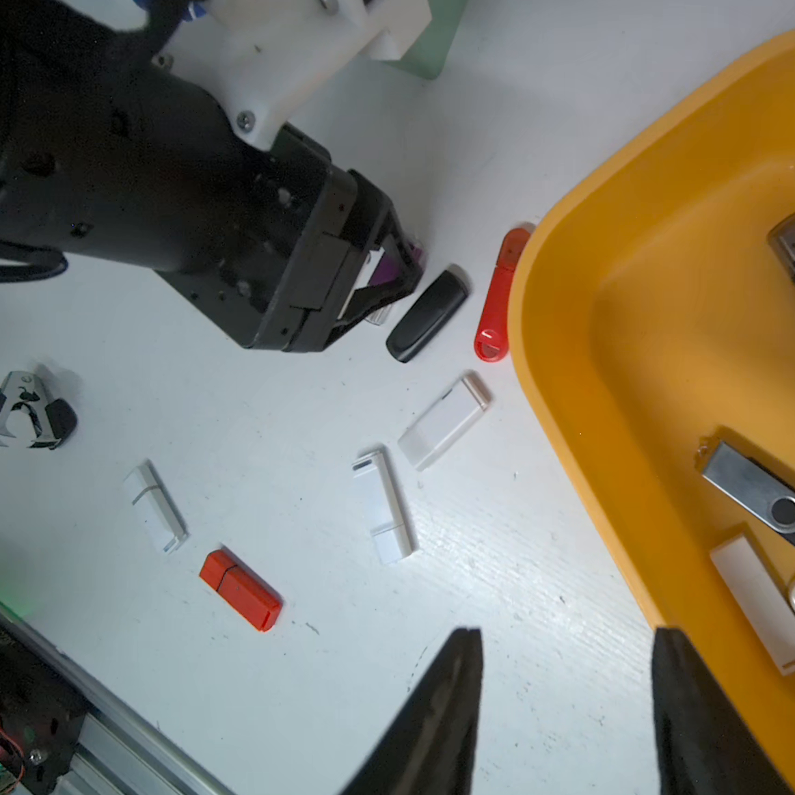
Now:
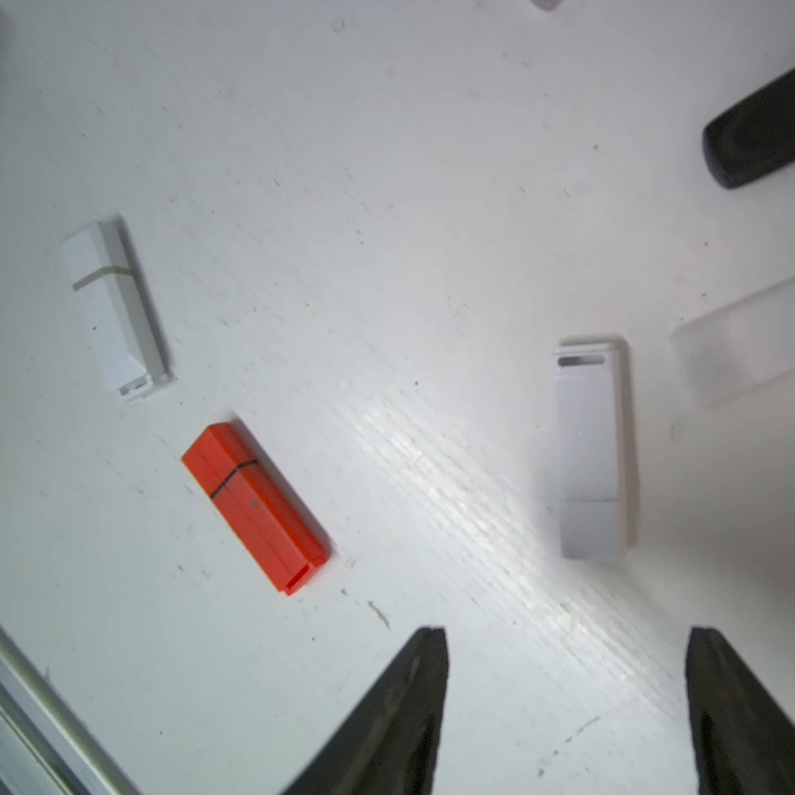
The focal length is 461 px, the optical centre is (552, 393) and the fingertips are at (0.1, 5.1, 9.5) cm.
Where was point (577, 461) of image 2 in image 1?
[372, 514]
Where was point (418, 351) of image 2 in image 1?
[298, 482]
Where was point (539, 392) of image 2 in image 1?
[350, 485]
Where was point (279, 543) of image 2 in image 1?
[254, 605]
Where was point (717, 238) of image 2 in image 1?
[411, 385]
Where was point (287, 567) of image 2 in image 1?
[260, 616]
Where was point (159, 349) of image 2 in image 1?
[179, 522]
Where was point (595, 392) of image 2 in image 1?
[372, 477]
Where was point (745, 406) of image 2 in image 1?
[441, 462]
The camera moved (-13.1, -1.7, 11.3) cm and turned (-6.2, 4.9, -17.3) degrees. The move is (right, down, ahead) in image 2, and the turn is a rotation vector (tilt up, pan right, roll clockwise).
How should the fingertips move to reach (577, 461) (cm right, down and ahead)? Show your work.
Same point in image 1: (372, 514)
Lens distortion: small
Without the rotation = (372, 514) rotated by (6.2, -4.9, 17.3) degrees = (307, 401)
Disparity in x = 307 − 577 = -270 px
Pixels from centre = 307 − 552 = -245 px
Depth = (focal length × move right − pixels from centre × move ahead) / disparity = (461 × (-13.1) − (-245) × 11.3) / (-270) = (-6039.1 − (-2768.5)) / (-270) = -3270.6 / (-270) = 12.1 cm
Right of the camera = (x − centre x) × depth / focal length = (577 − 552) × 12.1 / 461 = 0.7 cm
Down from the camera = (y − centre y) × depth / focal length = (461 − 393) × 12.1 / 461 = 1.8 cm
Offset = (right, down, depth) − fingertips = (0.7, 1.8, 12.1) − (0.1, 5.1, 9.5) = (0.6, -3.3, 2.6) cm
Would the fingertips close on that exact spot? no
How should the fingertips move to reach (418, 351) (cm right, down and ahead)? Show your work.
Same point in image 1: (298, 482)
Lens distortion: small
Without the rotation = (298, 482) rotated by (6.2, -4.9, 17.3) degrees = (238, 346)
Disparity in x = 238 − 418 = -180 px
Pixels from centre = 238 − 552 = -314 px
Depth = (focal length × move right − pixels from centre × move ahead) / disparity = (461 × (-13.1) − (-314) × 11.3) / (-180) = (-6039.1 − (-3548.2)) / (-180) = -2490.9 / (-180) = 13.8 cm
Right of the camera = (x − centre x) × depth / focal length = (418 − 552) × 13.8 / 461 = -4.0 cm
Down from the camera = (y − centre y) × depth / focal length = (351 − 393) × 13.8 / 461 = -1.3 cm
Offset = (right, down, depth) − fingertips = (-4.0, -1.3, 13.8) − (0.1, 5.1, 9.5) = (-4.1, -6.4, 4.3) cm
Would the fingertips close on that exact spot? no
